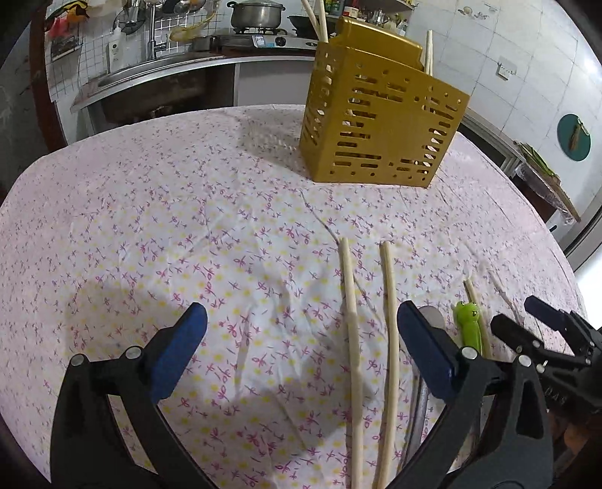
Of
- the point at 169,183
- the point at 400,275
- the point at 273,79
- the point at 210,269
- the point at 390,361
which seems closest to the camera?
the point at 390,361

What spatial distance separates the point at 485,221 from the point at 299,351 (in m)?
0.29

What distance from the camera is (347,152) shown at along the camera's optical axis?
0.20 meters

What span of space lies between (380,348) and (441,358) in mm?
66

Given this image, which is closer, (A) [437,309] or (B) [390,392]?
(B) [390,392]

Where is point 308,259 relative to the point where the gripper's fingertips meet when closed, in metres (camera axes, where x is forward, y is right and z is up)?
(0.030, 0.006, 0.021)

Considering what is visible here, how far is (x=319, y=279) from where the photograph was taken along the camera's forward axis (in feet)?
0.50

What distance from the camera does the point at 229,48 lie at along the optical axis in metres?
0.79

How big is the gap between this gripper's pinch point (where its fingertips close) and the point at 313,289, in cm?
1.9

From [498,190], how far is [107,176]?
1.932 feet

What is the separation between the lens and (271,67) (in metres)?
0.81

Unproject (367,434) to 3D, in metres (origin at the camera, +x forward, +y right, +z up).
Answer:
(0.092, 0.037, -0.109)

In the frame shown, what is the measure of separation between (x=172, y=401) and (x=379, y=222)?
0.20 m

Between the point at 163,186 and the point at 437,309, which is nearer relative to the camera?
the point at 437,309

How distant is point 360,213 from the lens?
198mm

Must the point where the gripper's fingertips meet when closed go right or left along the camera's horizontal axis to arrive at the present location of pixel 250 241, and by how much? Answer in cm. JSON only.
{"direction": "left", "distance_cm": 3.5}

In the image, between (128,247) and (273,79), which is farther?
(273,79)

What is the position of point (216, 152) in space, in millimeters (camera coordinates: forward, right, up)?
(223, -89, 92)

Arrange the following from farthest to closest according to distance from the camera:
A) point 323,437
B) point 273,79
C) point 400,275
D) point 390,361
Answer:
point 273,79, point 400,275, point 390,361, point 323,437

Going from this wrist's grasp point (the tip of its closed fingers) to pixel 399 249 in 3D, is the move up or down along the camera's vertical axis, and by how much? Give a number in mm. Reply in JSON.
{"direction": "up", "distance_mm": 27}

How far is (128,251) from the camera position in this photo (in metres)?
0.14

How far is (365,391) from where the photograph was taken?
109 millimetres

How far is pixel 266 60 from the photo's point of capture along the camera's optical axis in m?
0.77

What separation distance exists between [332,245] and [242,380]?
11.2 cm

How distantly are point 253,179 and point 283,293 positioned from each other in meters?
0.11

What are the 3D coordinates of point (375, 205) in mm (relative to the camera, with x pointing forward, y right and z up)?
(209, 70, 32)

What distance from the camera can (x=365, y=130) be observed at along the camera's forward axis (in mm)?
182
